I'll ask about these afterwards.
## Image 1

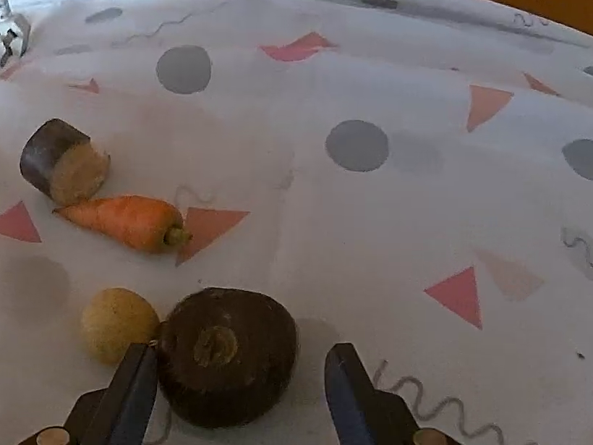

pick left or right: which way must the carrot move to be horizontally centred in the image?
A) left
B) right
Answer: B) right
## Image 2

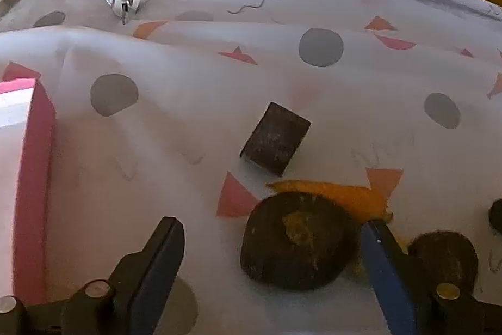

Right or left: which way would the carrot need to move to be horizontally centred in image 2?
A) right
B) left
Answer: B) left
